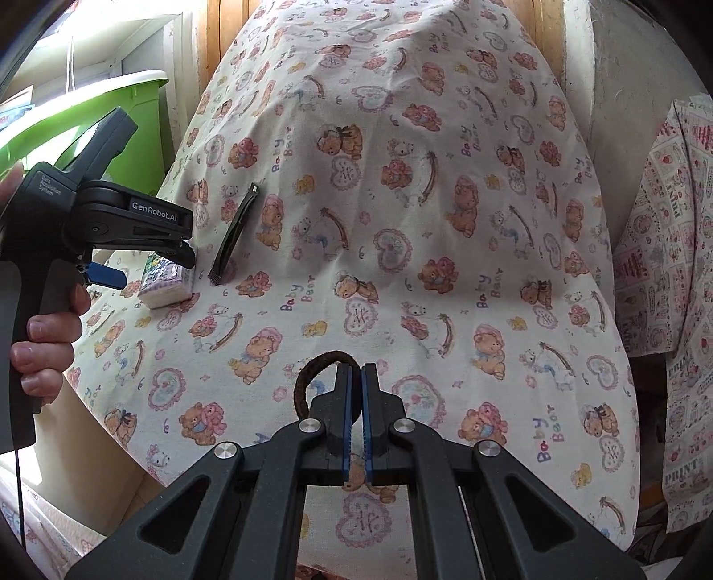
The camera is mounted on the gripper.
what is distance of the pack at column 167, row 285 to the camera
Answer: 20.0 cm
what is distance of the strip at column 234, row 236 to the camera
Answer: 23.0 cm
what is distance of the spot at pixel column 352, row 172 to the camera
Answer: 20.3 cm
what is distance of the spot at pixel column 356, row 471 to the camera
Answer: 12.0 cm
